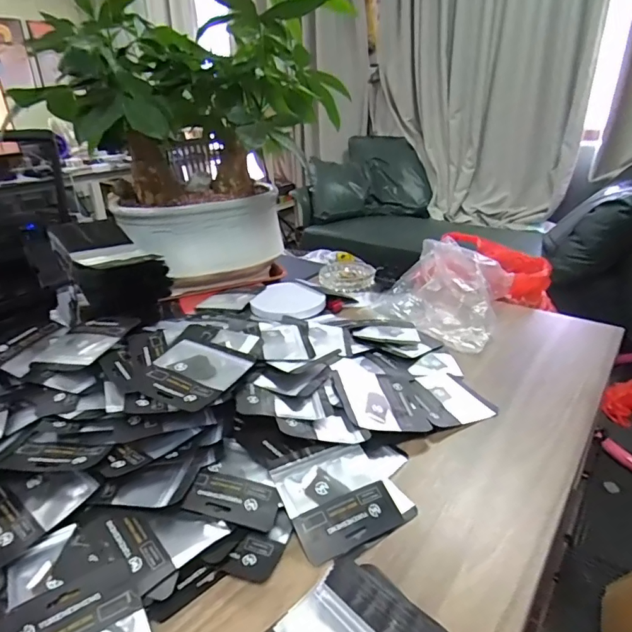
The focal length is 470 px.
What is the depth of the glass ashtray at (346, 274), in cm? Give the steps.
Endpoints: (317, 278), (375, 275)
True size ≈ 12.6 cm
Size in the image = √((375 − 317)² + (278 − 275)²) = 58 px
Distance = focal length × true size ÷ size in the image = 470 × 12.6 ÷ 58 = 102.1 cm
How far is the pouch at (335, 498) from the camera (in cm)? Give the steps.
Endpoints: (285, 511), (406, 457)
True size ≈ 13.2 cm
Size in the image = √((406 − 285)² + (511 − 457)²) = 133 px
Distance = focal length × true size ÷ size in the image = 470 × 13.2 ÷ 133 = 46.6 cm
